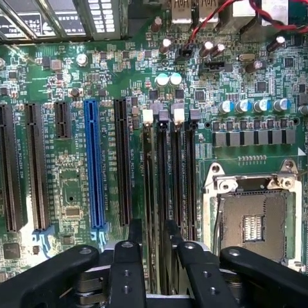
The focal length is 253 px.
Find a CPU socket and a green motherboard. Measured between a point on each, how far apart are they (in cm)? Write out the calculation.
CPU socket: pixel (253, 224), depth ~ 19.0 cm
Green motherboard: pixel (76, 186), depth ~ 18.7 cm
Difference across the image ~ 13.7 cm
Depth difference = 19.0 - 18.7 = 0.3 cm
Distance = sqrt(difference across the image**2 + depth difference**2) = sqrt(13.7**2 + 0.3**2) = 13.7 cm
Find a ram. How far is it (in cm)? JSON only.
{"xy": [150, 186], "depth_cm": 18.6}
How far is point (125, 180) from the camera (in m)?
0.183
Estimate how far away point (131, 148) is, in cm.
18.6
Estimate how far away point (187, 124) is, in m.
0.180
